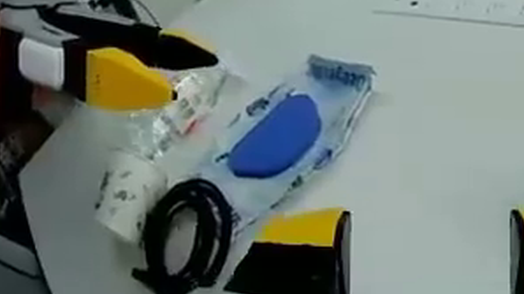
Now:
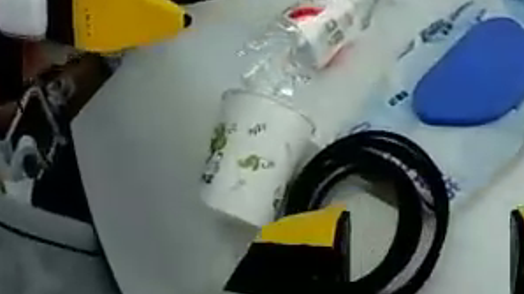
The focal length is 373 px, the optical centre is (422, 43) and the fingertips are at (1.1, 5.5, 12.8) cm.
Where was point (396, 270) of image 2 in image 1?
[194, 269]
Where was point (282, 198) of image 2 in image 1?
[143, 221]
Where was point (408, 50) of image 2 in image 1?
[235, 121]
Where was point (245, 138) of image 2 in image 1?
[118, 179]
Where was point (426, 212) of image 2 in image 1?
[217, 235]
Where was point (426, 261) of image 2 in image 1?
[212, 266]
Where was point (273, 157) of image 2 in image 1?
[135, 193]
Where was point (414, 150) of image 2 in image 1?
[218, 194]
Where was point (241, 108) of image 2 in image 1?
[117, 160]
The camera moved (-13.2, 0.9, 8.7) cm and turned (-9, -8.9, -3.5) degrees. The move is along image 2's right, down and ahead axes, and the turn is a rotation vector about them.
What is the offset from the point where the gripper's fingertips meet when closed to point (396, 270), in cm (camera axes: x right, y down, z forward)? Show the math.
Same point in image 1: (194, 269)
Lens distortion: too large to triangulate
Depth ~ 16.3 cm
Right of the camera ~ -1.3 cm
Down from the camera ~ 11.5 cm
Offset = (right, down, depth) - fingertips = (-1.3, 11.5, 16.3) - (1.1, 5.5, 12.8) = (-2.4, 6.0, 3.5) cm
Would the fingertips close on that exact spot? no
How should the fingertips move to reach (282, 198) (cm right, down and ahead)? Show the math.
Same point in image 1: (143, 221)
Lens distortion: too large to triangulate
Depth ~ 20.9 cm
Right of the camera ~ -8.9 cm
Down from the camera ~ 9.8 cm
Offset = (right, down, depth) - fingertips = (-8.9, 9.8, 20.9) - (1.1, 5.5, 12.8) = (-10.0, 4.3, 8.1) cm
Would the fingertips close on that exact spot? no
